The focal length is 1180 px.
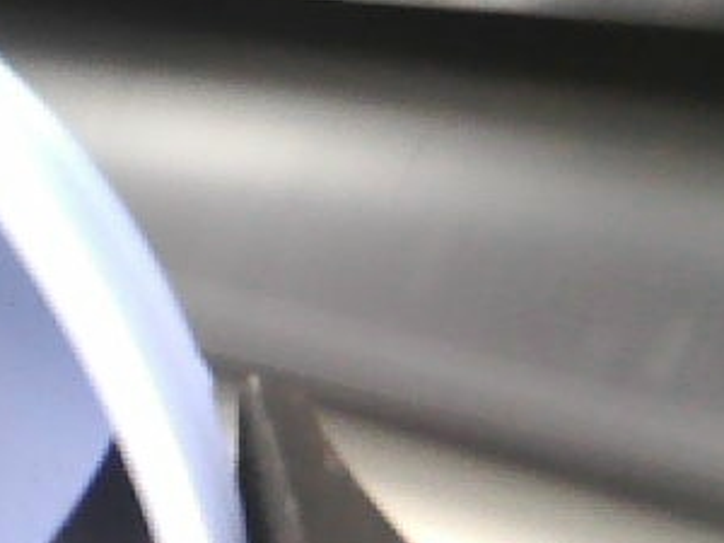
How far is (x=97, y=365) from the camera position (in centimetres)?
7.7

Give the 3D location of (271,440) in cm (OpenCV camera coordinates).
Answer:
(-0.8, 1.4, 10.1)

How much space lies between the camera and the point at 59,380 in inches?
5.38

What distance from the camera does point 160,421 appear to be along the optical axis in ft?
0.259

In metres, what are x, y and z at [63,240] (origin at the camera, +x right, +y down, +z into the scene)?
(-0.019, -0.002, 0.074)

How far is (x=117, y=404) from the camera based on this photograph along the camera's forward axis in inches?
3.06

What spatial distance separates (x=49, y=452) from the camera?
0.459ft

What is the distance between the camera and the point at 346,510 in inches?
3.56

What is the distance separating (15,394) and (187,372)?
0.051 meters

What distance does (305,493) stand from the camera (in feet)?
0.304

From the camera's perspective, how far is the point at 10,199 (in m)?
0.073

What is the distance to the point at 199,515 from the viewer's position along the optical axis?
7.9cm

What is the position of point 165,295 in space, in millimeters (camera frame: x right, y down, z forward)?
(-17, 2, 103)
